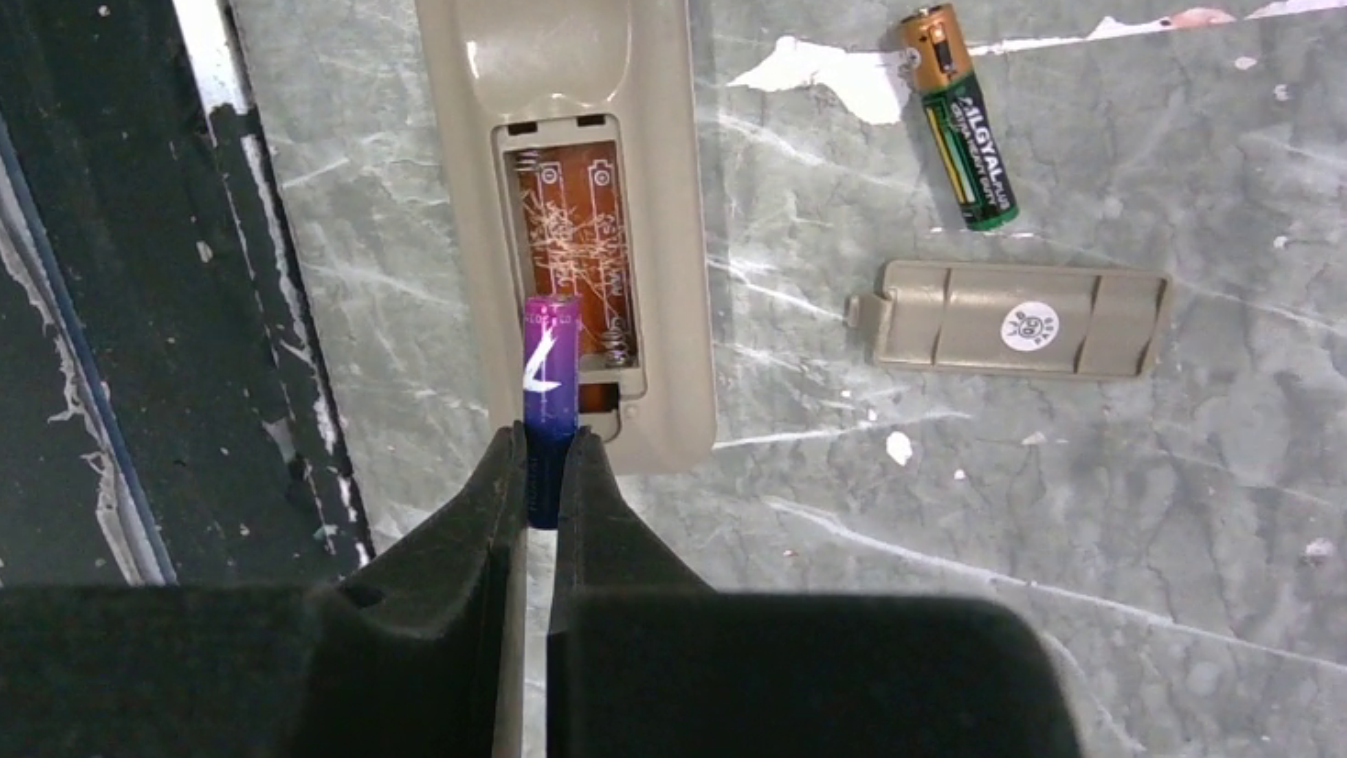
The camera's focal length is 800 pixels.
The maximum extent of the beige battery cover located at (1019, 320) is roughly six centimetres.
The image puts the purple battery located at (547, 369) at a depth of fourteen centimetres.
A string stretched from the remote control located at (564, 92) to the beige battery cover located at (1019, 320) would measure eleven centimetres.
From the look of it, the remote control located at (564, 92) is fourteen centimetres from the camera.
